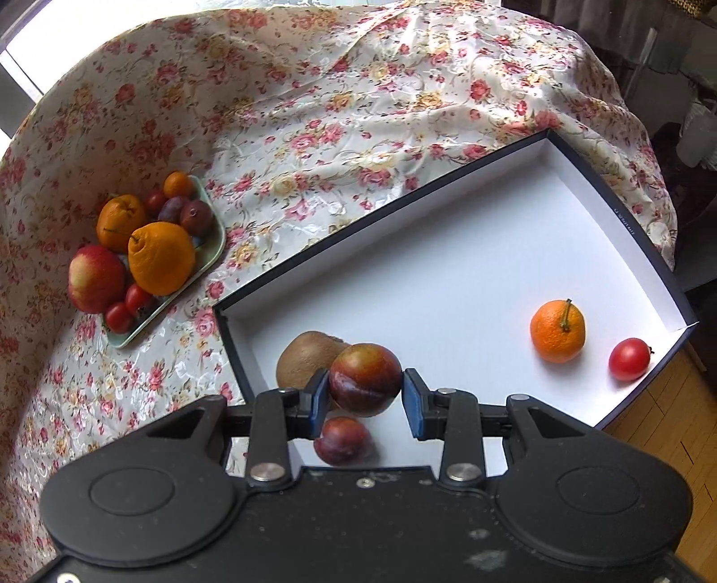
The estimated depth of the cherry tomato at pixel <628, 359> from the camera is 6.9 inches.
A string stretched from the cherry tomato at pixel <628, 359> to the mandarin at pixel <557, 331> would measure 2.5 inches.
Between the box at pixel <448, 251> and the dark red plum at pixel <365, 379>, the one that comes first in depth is the dark red plum.
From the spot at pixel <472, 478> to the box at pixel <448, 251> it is 8.2 inches.
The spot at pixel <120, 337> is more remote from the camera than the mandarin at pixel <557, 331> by 3.4 inches.
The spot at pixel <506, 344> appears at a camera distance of 8.6 inches.
